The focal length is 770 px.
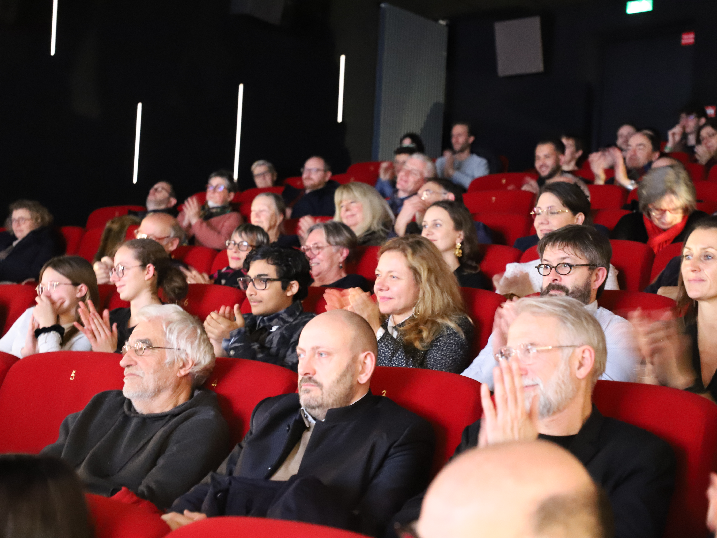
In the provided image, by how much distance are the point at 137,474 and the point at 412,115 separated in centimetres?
731

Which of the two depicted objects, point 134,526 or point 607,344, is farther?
point 607,344

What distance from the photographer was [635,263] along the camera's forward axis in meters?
3.20

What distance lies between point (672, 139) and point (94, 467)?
586 centimetres

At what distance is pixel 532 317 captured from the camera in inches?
68.5

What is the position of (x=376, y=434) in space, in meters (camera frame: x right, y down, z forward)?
(0.04, 0.39, 1.83)

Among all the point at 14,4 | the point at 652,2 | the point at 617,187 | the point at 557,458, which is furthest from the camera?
the point at 652,2

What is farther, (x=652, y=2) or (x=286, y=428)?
(x=652, y=2)

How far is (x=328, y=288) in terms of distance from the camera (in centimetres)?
319

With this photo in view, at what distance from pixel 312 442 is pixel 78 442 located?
721 mm

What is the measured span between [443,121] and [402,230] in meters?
5.49

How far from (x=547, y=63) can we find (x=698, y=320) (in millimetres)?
6875

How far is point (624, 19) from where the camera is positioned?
7989mm

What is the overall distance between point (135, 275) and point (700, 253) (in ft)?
7.36

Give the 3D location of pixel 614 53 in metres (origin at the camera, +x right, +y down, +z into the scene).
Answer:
(2.77, -2.32, 8.26)

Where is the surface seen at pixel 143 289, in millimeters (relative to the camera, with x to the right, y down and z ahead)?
(-928, 90, 3349)

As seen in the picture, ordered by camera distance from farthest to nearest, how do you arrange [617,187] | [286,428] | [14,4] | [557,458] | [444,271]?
[14,4]
[617,187]
[444,271]
[286,428]
[557,458]

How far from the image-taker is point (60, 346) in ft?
10.0

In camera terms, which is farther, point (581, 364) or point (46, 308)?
point (46, 308)

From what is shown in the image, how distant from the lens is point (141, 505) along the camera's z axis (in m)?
1.78

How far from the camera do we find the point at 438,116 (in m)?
9.24

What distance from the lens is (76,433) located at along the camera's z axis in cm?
217

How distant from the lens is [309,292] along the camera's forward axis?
3.31 meters
